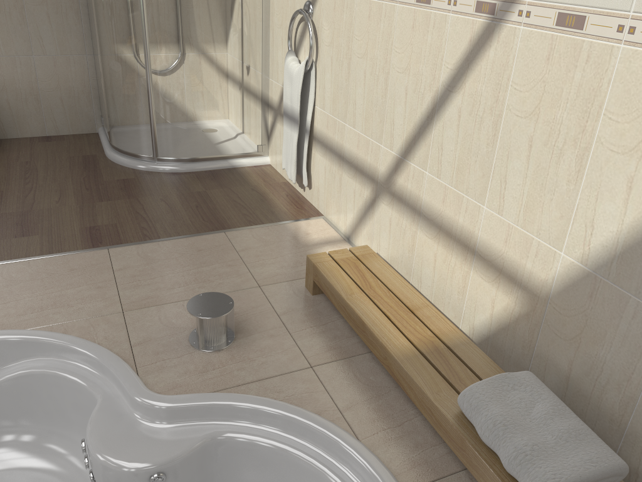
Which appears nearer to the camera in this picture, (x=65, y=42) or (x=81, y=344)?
(x=81, y=344)

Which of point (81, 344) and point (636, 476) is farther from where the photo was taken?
point (81, 344)

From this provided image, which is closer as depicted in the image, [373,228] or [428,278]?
[428,278]

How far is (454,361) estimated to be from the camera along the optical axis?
158cm

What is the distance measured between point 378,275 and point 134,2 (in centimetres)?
193

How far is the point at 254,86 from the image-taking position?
315 centimetres

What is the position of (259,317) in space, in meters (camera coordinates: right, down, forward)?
(-0.22, 0.27, 1.95)

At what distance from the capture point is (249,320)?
76.1 inches

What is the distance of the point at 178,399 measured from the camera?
5.08ft

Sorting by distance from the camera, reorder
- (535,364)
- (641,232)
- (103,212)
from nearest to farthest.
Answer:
(641,232), (535,364), (103,212)

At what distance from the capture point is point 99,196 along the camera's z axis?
110 inches

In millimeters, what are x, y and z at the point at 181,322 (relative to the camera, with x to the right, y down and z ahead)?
(-477, 279, 1899)

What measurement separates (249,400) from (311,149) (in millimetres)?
1508

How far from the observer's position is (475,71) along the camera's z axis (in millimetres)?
1601

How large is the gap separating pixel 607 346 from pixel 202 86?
2418 mm

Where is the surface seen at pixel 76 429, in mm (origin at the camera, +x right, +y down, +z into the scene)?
(-797, 615, 1815)

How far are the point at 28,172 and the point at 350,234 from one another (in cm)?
185

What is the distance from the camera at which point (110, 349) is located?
5.76ft

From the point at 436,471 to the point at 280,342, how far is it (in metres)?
0.65

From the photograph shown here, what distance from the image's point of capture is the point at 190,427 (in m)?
1.55

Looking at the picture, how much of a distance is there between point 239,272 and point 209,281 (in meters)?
0.13

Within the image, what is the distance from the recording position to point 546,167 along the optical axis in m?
1.41

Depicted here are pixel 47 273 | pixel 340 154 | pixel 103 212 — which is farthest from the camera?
pixel 103 212
